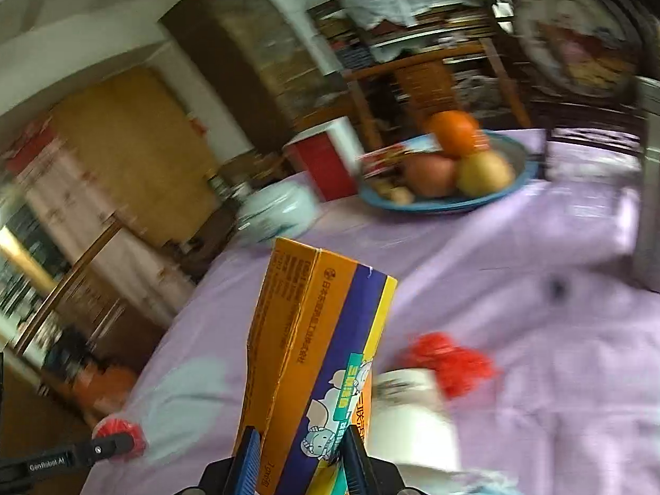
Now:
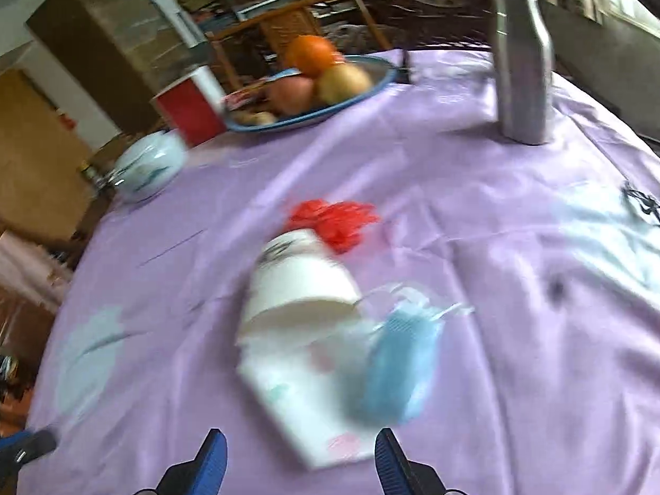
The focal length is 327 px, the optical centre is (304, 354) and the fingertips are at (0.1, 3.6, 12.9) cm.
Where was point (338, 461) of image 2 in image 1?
out of view
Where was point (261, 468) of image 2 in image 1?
out of view
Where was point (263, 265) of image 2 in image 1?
[376, 401]
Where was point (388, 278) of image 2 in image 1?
[487, 441]
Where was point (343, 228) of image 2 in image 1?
[459, 378]
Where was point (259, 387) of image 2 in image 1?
out of view
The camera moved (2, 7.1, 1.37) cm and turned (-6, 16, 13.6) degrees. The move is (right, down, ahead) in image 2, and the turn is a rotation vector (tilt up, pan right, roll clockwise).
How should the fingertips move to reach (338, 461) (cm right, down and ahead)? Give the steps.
In image 1: out of view, so can't triangulate
Estimated depth: about 18.2 cm
Right of the camera: about 2.0 cm
Down from the camera: about 6.2 cm
From the fingertips = (right, down, depth) - fingertips = (2.0, 6.2, 18.2) - (0.1, 3.6, 12.9) = (1.9, 2.6, 5.3) cm
Would closing now pinch that exact spot? no
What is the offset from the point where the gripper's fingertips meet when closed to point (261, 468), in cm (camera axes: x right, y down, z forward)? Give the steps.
In image 1: out of view, so can't triangulate
Estimated depth: about 20.7 cm
Right of the camera: about -2.9 cm
Down from the camera: about 7.6 cm
From the fingertips = (right, down, depth) - fingertips = (-2.9, 7.6, 20.7) - (0.1, 3.6, 12.9) = (-3.0, 4.0, 7.8) cm
Would closing now pinch that exact spot? no
